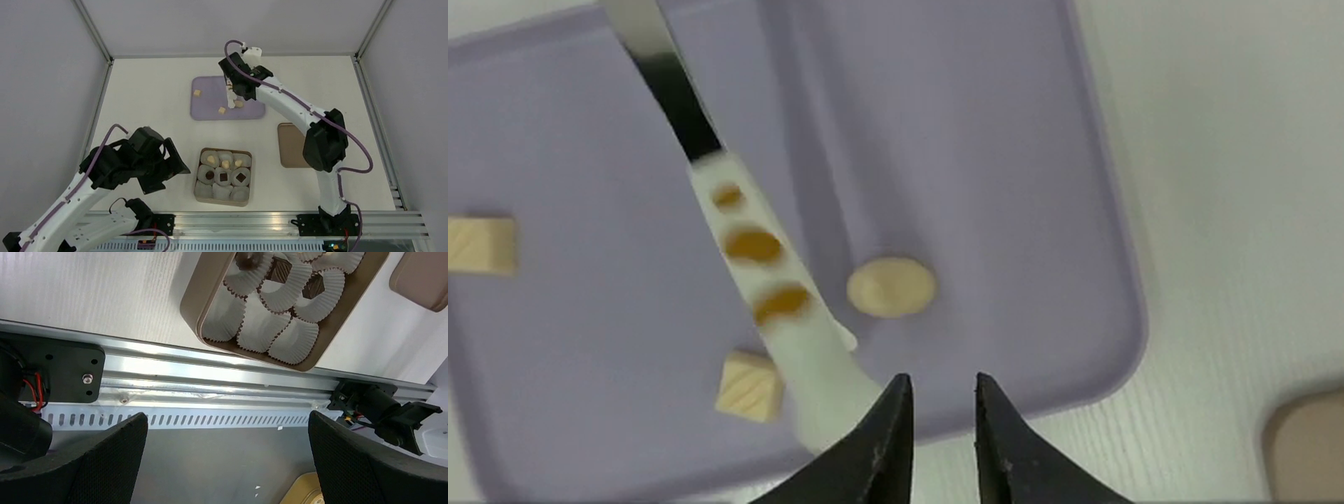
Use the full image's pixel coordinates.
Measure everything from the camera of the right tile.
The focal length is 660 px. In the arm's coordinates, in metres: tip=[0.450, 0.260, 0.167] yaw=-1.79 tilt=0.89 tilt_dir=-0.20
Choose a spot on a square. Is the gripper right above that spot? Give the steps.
Square: pixel (750, 385)
Where the gripper would land: (955, 355)
Error right in the picture ~ -0.089 m
Error up in the picture ~ -0.012 m
Picture right, in the arm's axes = (cos(yaw), sin(yaw)) = (cos(-1.79), sin(-1.79)) = (-0.217, -0.976)
Picture up, in the arm's axes = (-sin(yaw), cos(yaw)) = (0.976, -0.217)
Move = error right * picture right + error up * picture up = -0.089 * (-0.217, -0.976) + (-0.012) * (0.976, -0.217) = (0.008, 0.089) m
Target = tip + move = (0.450, 0.260) + (0.008, 0.089) = (0.458, 0.349) m
Length of the move = sqrt(0.008**2 + 0.089**2) = 0.089 m
Lined up (within 0.02 m)? 0.089 >= 0.02, so no
